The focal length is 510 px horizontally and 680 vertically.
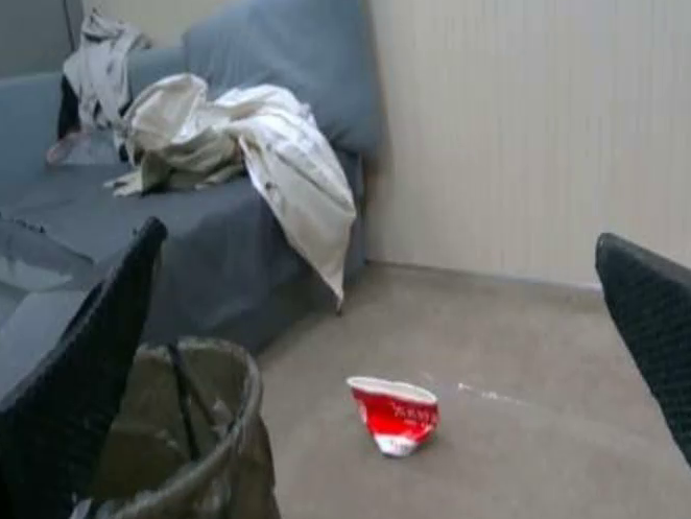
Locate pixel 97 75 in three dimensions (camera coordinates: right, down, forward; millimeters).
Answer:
(-868, -481, 1771)

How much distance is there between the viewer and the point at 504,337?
3.474ft

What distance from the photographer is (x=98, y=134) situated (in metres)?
1.808

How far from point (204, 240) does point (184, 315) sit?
0.113 metres

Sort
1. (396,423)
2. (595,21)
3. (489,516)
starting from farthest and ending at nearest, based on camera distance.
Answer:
(595,21), (396,423), (489,516)

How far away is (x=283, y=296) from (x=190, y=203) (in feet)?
0.857

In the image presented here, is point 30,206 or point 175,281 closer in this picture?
point 175,281

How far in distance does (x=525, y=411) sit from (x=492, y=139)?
554 mm

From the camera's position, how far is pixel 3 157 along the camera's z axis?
176.1 cm

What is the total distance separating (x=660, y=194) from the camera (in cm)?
106.1

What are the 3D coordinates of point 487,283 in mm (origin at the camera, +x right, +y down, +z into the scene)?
(353, 46, 1278)

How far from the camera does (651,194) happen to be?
1068mm

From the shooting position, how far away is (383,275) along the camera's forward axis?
1.425 metres

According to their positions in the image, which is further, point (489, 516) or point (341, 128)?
point (341, 128)

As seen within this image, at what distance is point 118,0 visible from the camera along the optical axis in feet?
6.283

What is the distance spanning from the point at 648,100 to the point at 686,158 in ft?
0.370

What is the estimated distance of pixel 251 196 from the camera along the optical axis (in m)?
1.077

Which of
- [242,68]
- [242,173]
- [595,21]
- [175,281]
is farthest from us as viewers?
[242,68]

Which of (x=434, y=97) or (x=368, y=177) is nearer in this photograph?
(x=434, y=97)

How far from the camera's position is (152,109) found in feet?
4.540

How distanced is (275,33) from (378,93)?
0.293m

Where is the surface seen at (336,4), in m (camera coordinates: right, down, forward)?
(-0.023, -0.466, 1.247)

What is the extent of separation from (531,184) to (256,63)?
29.15 inches
